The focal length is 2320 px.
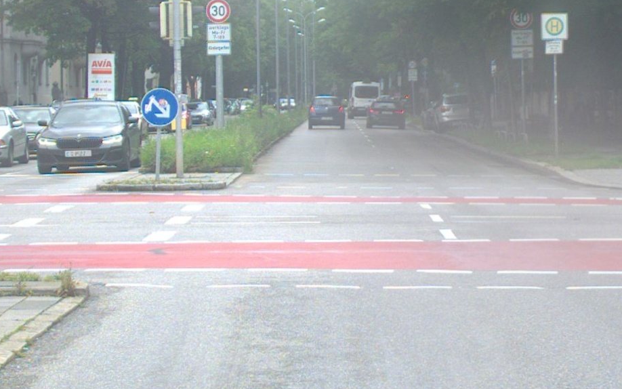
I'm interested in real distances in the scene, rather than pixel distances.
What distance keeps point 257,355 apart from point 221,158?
103 ft

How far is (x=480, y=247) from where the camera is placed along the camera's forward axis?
22588mm

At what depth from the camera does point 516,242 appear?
23.2m

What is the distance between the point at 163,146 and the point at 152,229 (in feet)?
62.0

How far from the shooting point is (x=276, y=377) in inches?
487

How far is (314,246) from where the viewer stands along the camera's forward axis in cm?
2284

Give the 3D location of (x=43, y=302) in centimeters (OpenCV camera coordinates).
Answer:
(-186, 75, 1620)

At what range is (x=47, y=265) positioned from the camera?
803 inches

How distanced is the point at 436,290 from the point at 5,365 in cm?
603

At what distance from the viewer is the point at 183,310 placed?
1592cm

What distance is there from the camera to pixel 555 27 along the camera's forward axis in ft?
201

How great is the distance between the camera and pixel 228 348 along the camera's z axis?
1374 centimetres

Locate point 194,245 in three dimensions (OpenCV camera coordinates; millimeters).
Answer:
(-1161, 504, 23175)

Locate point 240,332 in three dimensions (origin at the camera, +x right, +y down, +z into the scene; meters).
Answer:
(-0.45, 0.86, 14.69)

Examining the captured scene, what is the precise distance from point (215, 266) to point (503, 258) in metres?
2.86

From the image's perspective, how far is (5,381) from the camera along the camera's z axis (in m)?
11.4
